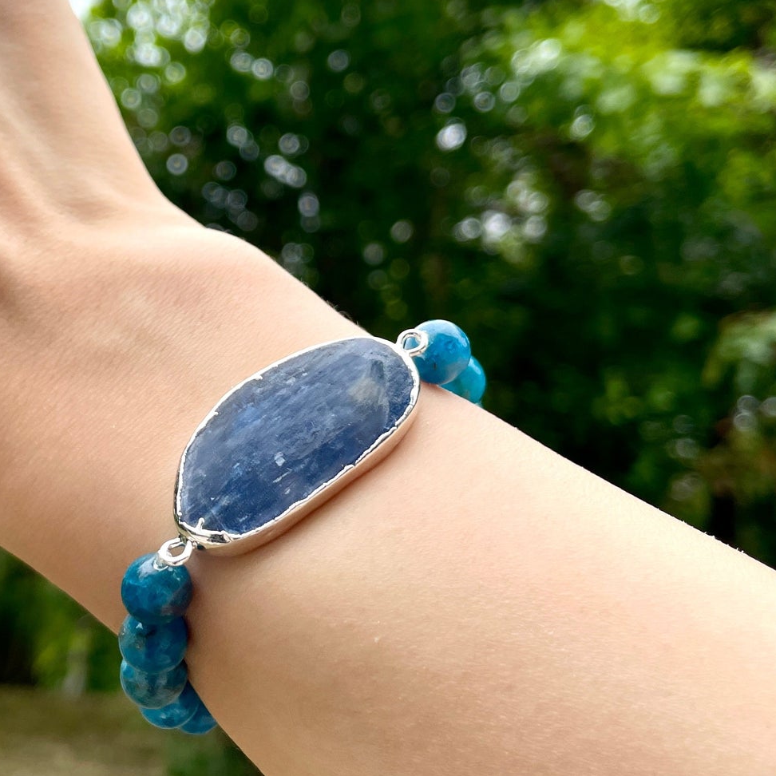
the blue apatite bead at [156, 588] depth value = 0.184m
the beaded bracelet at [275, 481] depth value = 0.187m
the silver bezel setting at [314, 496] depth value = 0.184m
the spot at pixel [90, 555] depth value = 0.198m
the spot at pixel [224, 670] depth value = 0.187m
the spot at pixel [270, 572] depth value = 0.183m
